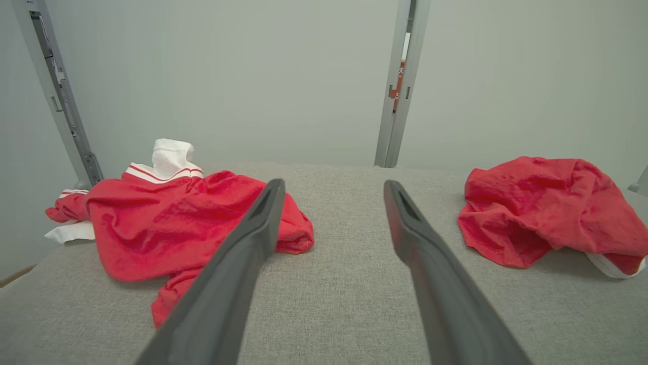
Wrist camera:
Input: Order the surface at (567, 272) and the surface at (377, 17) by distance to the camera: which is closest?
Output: the surface at (567, 272)
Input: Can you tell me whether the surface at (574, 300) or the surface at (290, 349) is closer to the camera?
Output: the surface at (290, 349)
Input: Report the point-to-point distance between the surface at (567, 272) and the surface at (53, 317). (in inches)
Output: around 20.9 in
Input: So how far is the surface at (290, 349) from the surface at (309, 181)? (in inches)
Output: around 10.4 in
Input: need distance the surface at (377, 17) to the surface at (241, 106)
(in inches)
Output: around 17.9 in
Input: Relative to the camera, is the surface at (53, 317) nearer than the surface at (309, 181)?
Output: yes
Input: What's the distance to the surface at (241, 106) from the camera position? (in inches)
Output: around 29.3 in
